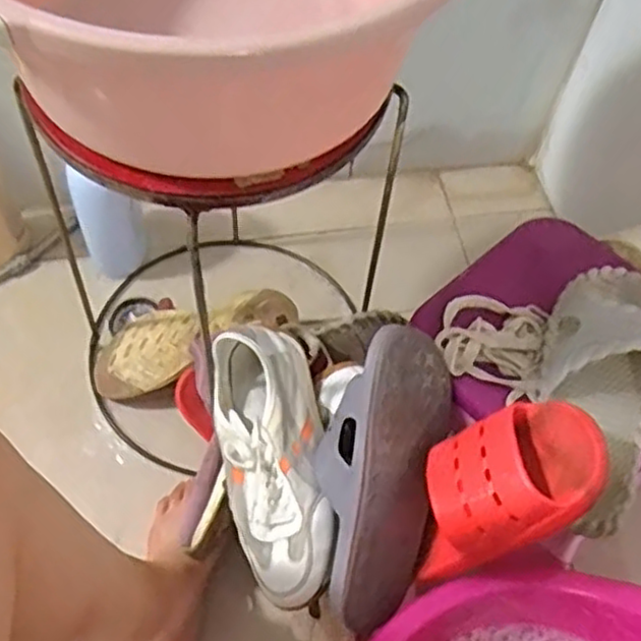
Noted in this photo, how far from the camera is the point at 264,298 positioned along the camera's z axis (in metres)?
0.89

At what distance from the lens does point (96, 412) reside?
33.92 inches

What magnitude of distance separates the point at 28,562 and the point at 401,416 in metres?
0.30

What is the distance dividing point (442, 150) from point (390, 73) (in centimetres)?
58.5

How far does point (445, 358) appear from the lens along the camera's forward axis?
635 mm

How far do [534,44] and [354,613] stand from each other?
73.5 cm

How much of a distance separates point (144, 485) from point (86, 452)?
7.8 centimetres

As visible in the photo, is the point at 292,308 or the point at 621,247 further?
the point at 292,308

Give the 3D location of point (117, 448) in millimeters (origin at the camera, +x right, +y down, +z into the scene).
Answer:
(-240, 151, 849)

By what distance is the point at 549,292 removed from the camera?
69.8 centimetres

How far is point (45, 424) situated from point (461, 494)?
1.727 feet

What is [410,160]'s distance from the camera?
1.06 m

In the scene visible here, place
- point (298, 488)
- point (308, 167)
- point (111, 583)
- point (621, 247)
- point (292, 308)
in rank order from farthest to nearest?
1. point (292, 308)
2. point (621, 247)
3. point (298, 488)
4. point (111, 583)
5. point (308, 167)

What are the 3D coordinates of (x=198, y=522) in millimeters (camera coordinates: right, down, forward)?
(-117, 195, 693)

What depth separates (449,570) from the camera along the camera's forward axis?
0.62 metres

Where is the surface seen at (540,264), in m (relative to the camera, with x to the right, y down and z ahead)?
(0.213, -0.054, 0.709)

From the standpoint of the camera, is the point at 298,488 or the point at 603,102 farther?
the point at 603,102

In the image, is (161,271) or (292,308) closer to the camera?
(292,308)

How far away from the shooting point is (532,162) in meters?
1.14

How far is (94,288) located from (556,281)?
1.894 ft

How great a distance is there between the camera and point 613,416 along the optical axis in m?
0.60

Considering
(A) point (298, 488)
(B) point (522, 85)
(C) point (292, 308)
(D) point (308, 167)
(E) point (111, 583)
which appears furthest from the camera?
(B) point (522, 85)

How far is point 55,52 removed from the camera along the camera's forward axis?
0.37 meters
